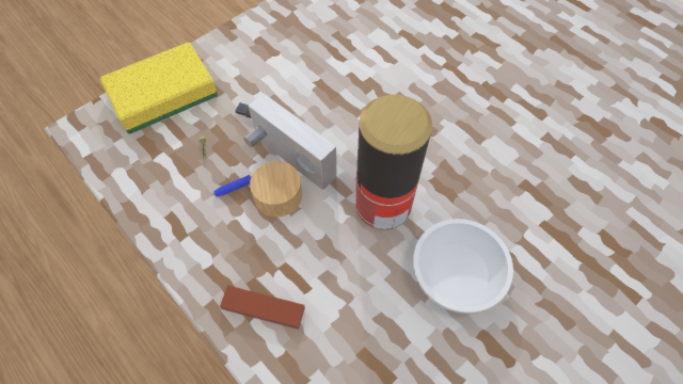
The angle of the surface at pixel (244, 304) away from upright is 90°.
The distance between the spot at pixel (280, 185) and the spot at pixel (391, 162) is 5.3 inches.
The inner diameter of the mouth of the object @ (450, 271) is 2.9 inches.
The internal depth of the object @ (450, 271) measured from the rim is 0.9 inches.
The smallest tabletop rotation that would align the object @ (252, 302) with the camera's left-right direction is 14°.
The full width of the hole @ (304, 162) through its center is 1.0 inches.
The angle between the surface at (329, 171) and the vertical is 0°.
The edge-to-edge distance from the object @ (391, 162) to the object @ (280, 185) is 2.0 inches.
